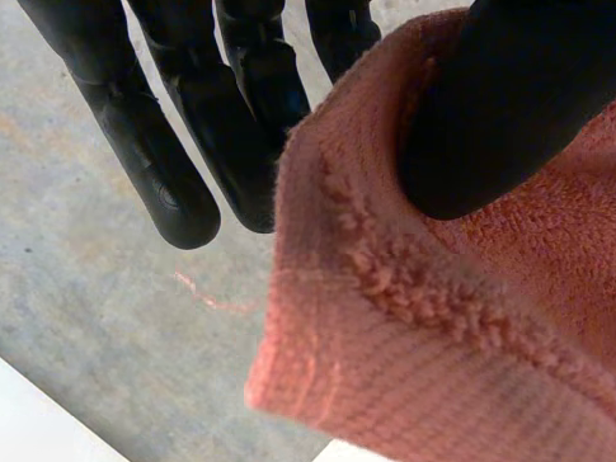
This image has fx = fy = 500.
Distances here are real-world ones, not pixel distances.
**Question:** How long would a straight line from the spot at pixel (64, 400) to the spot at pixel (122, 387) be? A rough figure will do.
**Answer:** 75 mm

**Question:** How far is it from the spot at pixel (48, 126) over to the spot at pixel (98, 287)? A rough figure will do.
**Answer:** 211 mm

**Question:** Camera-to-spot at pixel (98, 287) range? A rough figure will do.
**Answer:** 646 mm

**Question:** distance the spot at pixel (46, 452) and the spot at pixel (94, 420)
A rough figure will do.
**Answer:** 98 mm

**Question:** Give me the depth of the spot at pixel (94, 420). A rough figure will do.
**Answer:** 656 mm

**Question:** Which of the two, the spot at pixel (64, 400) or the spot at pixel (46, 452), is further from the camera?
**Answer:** The spot at pixel (64, 400)

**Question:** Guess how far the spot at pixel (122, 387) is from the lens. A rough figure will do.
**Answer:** 657 mm

